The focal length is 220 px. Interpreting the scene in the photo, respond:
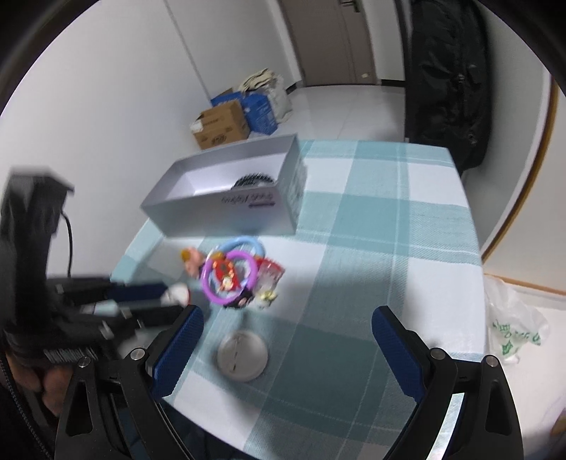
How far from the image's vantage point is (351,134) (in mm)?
1114

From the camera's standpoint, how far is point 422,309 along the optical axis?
134 millimetres

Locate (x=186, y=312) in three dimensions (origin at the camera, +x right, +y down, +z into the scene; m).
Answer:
(-0.050, 0.033, 0.094)

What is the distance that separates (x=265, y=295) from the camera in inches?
6.63

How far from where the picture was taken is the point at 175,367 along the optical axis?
2.73 inches

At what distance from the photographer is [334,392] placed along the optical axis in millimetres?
118

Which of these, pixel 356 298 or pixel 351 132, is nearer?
pixel 356 298

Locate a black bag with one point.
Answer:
(449, 81)

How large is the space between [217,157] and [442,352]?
296 millimetres

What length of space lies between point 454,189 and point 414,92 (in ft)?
1.07

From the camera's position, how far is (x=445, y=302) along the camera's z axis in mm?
130

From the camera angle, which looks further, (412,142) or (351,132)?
(351,132)

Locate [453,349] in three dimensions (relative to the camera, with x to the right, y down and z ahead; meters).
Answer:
(0.116, 0.073, 0.107)

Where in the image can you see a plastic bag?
[513,329]

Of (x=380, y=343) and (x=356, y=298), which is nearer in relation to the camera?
(x=380, y=343)

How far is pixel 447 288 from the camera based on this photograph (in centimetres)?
13.5

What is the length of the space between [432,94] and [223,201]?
415 millimetres

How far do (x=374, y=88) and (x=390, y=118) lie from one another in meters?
0.86

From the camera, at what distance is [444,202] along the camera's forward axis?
0.18 metres

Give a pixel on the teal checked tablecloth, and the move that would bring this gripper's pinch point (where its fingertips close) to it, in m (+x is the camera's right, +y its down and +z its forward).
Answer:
(389, 248), offset (0.086, -0.034, 0.044)
